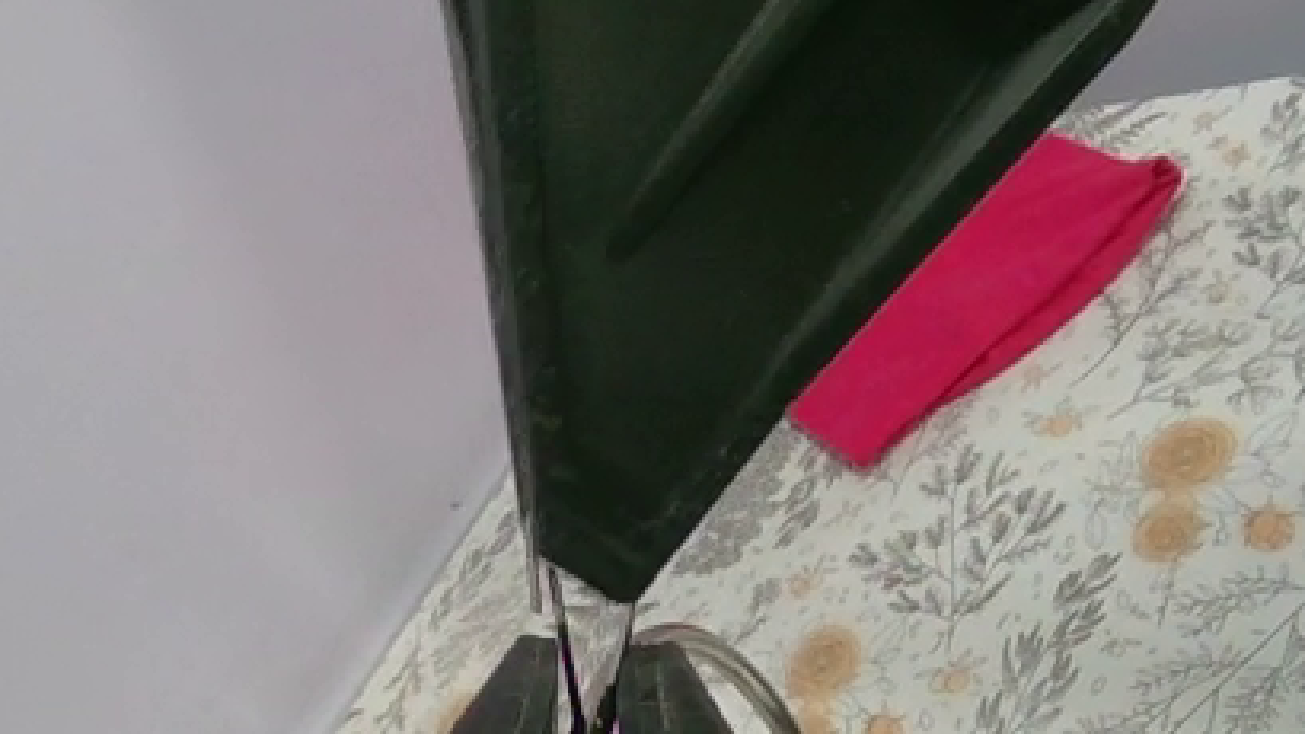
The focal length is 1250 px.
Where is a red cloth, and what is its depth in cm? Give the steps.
Position in the image: (1070, 212)
Edge pixels: (847, 455), (1124, 159)
Apparent size = sqrt((1124 - 847)^2 + (455 - 159)^2) = 405 px
Real size: about 21.0 cm
Distance from the camera = focal length * real size / apparent size = 1250 * 21.0 / 405 = 64.8 cm
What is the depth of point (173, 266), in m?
0.735
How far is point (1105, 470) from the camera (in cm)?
54.7
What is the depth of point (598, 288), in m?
0.117
